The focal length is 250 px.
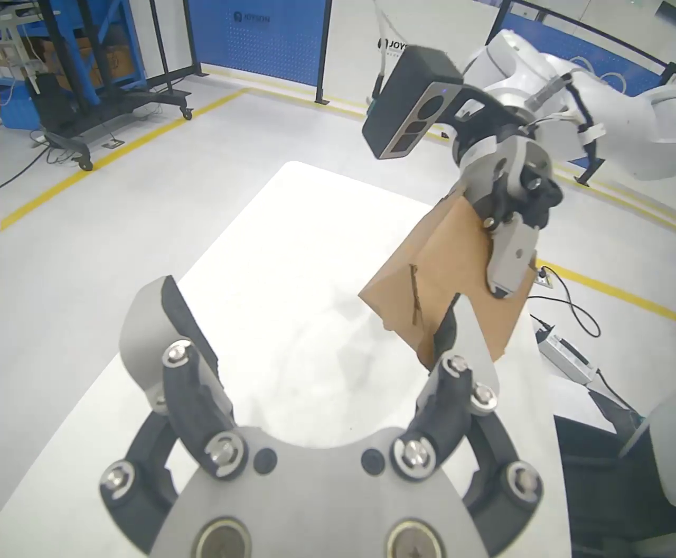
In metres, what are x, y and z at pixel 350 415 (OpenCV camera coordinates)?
(0.034, 0.162, 0.308)

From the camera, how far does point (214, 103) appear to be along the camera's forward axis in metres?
2.393

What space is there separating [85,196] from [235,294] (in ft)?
5.402

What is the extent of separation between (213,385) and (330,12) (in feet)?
10.613

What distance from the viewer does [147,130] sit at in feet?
6.240

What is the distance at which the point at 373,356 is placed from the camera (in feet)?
1.188

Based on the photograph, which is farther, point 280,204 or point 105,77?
point 105,77

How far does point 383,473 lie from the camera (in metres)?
0.054

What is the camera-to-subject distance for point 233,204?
1474 millimetres

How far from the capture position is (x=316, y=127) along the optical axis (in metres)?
2.321

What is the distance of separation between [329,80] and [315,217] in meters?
2.864

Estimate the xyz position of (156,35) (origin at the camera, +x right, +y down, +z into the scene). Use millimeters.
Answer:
(-1518, -2253, 2077)

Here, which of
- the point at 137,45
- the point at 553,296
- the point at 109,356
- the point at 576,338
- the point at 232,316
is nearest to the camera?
the point at 232,316

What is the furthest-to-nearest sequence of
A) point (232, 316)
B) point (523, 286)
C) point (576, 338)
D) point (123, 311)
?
point (576, 338) → point (123, 311) → point (232, 316) → point (523, 286)

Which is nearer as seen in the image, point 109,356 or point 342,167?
point 109,356

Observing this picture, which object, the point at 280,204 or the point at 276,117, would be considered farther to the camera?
the point at 276,117

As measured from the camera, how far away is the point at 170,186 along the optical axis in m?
1.503

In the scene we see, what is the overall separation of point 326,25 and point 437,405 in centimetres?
324.4

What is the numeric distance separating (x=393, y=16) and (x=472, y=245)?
2.971 meters

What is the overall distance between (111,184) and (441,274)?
195.5 centimetres

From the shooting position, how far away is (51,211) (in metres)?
1.257

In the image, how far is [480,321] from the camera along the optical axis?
15.0 cm

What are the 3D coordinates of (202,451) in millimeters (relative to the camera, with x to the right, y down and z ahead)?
(-30, 41, 60)
